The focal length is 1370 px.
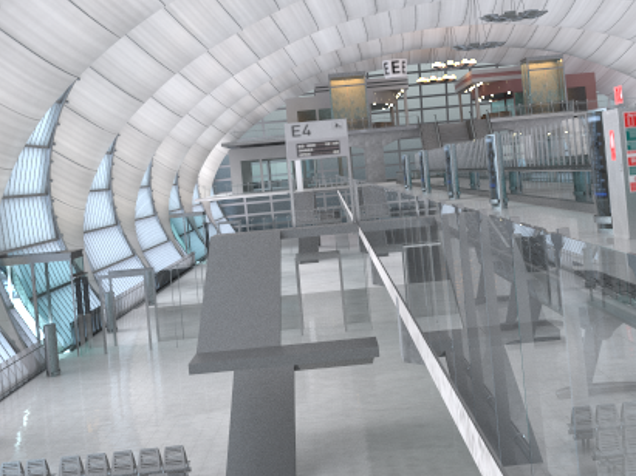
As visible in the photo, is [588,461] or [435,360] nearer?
[588,461]

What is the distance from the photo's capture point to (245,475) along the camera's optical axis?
2870 centimetres

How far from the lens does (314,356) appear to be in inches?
1030

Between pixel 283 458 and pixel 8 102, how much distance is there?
2351cm

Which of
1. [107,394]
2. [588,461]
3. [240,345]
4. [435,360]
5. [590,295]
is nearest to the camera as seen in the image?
[590,295]

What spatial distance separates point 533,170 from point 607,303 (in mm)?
32584

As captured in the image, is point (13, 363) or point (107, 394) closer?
point (107, 394)

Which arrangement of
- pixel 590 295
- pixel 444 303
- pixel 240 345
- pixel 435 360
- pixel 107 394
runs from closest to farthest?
1. pixel 590 295
2. pixel 444 303
3. pixel 435 360
4. pixel 240 345
5. pixel 107 394

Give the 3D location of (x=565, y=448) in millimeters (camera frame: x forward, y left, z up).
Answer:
(3908, -704, -598)

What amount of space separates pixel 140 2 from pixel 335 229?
62.7 feet

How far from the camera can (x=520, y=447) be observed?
16.2ft

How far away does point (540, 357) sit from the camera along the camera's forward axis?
13.9ft

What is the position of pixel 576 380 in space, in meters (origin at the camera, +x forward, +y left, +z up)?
(3.61, -0.68, -0.38)

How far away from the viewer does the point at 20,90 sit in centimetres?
4826

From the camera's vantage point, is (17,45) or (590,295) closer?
(590,295)

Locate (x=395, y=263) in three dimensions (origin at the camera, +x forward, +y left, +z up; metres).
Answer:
(14.01, -0.79, -0.26)

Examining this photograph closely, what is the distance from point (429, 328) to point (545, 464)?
16.9 feet

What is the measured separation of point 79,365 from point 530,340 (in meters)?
48.1

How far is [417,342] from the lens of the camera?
37.8 ft

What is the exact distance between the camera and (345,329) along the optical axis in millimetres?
54120

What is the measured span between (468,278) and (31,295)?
49.3 meters

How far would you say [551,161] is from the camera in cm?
4158

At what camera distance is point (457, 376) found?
7.49 m
